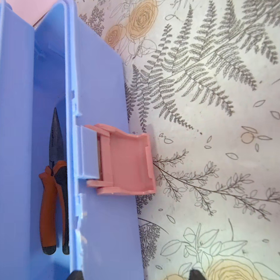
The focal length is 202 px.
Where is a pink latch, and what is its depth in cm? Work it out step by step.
Location: (125, 160)
Endpoints: (119, 129), (121, 195)
Size in the image = √((121 − 119)² + (195 − 129)²) = 66 px
Physical size ≈ 4.5 cm
Depth = focal length × physical size / size in the image = 202 × 4.5 / 66 = 13.8 cm
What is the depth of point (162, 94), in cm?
17.9
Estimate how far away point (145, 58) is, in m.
0.197
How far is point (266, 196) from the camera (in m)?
0.122
